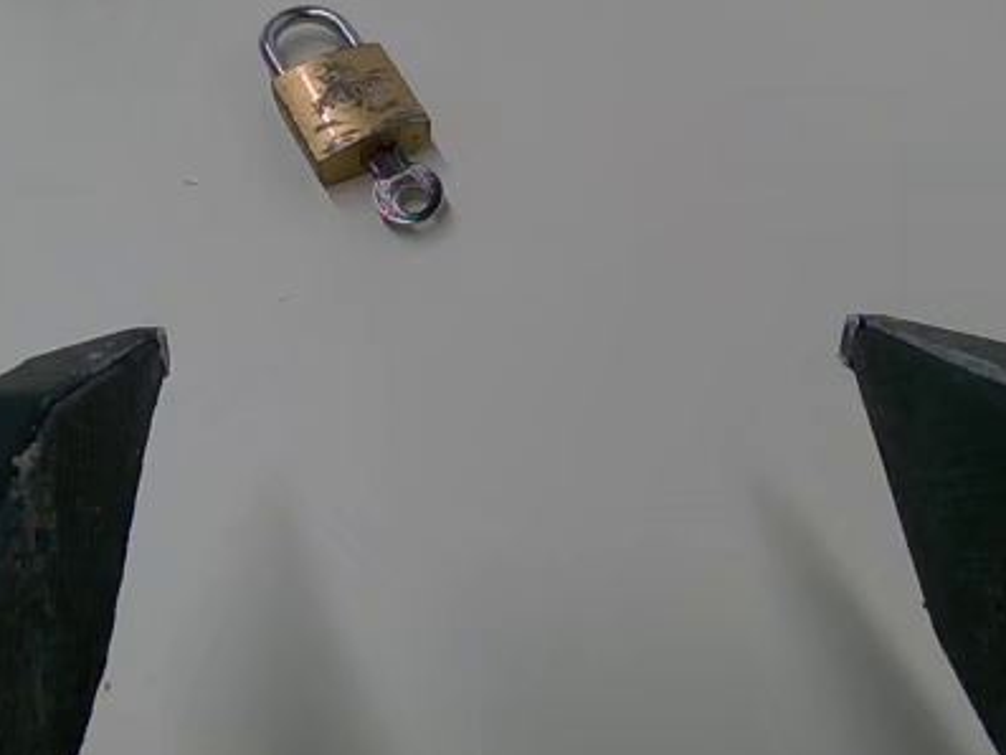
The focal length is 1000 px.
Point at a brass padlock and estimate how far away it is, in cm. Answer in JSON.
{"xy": [356, 117], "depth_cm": 18.5}
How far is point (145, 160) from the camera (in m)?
0.190
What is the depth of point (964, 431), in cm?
8.2
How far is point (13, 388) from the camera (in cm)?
7.9
